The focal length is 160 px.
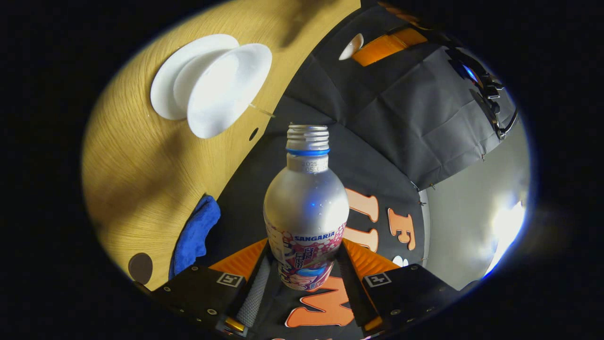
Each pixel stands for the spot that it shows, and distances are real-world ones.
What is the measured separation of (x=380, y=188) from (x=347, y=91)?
630mm

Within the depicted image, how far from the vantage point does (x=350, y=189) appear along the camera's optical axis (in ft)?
2.185

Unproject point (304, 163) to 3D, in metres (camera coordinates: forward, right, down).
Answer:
(0.088, 0.000, -0.007)

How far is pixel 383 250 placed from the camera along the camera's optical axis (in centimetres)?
57.1

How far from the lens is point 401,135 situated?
0.788 meters

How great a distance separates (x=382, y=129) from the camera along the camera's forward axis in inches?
31.29

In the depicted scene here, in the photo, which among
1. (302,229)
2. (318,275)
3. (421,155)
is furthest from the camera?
(421,155)

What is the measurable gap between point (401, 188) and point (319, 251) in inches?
43.55

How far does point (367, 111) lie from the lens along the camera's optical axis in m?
0.722

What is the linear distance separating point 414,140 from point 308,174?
1.041 m

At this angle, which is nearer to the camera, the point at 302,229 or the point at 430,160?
the point at 302,229

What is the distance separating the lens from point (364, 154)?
84.0 centimetres

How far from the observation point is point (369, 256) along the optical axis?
9.1 centimetres

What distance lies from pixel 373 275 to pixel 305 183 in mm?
78

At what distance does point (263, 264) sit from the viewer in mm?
92

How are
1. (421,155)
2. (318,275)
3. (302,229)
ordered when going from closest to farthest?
(302,229) < (318,275) < (421,155)

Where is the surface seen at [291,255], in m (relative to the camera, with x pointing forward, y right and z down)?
(0.094, -0.009, 0.066)

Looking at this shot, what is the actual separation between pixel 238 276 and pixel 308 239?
0.052m

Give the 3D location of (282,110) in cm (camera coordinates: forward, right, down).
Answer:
(69.5, -10.4, -35.9)

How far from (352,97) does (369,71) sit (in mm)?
207

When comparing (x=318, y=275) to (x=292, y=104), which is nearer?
(x=318, y=275)

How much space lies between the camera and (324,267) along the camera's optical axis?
10.7 centimetres

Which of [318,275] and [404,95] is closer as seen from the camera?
[318,275]
